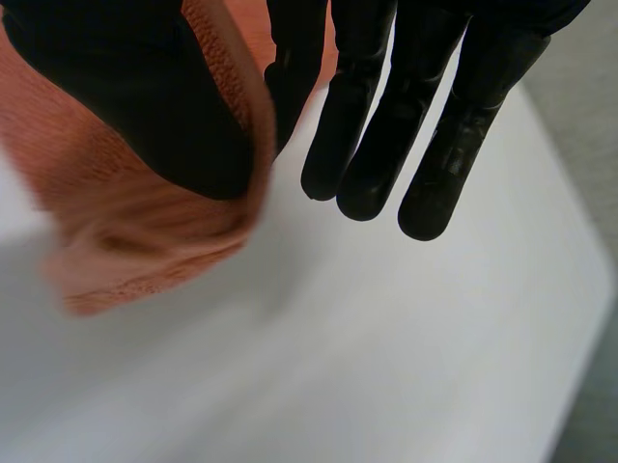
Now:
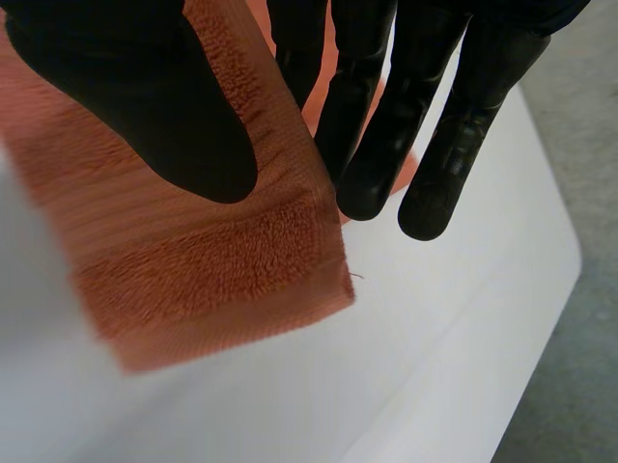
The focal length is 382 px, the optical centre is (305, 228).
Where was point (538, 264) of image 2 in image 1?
[563, 291]
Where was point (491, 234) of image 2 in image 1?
[510, 265]
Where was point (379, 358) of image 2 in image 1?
[395, 404]
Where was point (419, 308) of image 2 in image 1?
[435, 349]
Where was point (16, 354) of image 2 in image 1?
[41, 426]
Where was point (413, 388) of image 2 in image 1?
[433, 433]
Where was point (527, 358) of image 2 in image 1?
[558, 392]
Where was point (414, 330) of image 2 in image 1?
[431, 372]
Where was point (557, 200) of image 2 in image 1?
[581, 220]
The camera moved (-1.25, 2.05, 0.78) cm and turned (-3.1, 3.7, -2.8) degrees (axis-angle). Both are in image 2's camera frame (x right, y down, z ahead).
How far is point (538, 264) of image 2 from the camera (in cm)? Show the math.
In image 1: (563, 291)
Lens distortion: small
Corrected for the turn = (563, 291) rotated by (3.1, -3.7, 2.8) degrees = (524, 279)
Shift in y = 279 - 264 = 15 px
Pixels from centre = 279 - 228 = 51 px
Depth = (focal length * move down - pixels from centre * move ahead) / shift = (382 * 2.05 - 51 * 0.78) / 15 = (783.1 - 39.78) / 15 = 743.32 / 15 = 49.6 cm
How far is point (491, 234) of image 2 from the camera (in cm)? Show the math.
In image 1: (510, 265)
Lens distortion: small
Corrected for the turn = (510, 265) rotated by (3.1, -3.7, 2.8) degrees = (477, 252)
Shift in y = 252 - 234 = 18 px
Pixels from centre = 252 - 228 = 24 px
Depth = (focal length * move down - pixels from centre * move ahead) / shift = (382 * 2.05 - 24 * 0.78) / 18 = (783.1 - 18.72) / 18 = 764.38 / 18 = 42.5 cm
